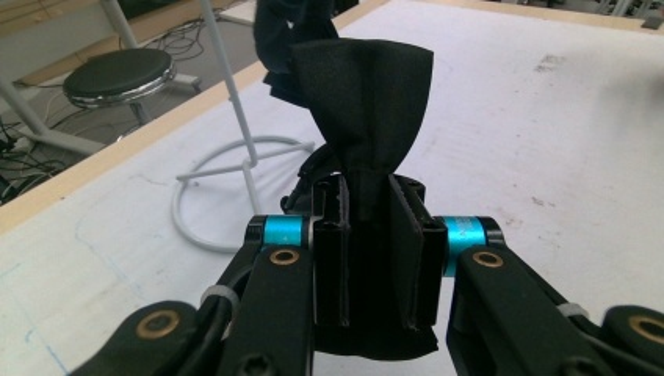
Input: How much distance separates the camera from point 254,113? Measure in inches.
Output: 15.0 in
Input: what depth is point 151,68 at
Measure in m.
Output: 1.022 m
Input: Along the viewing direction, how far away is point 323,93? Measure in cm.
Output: 9.0 cm
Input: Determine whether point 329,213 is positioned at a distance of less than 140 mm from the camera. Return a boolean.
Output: true
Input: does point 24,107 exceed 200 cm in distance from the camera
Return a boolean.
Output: false
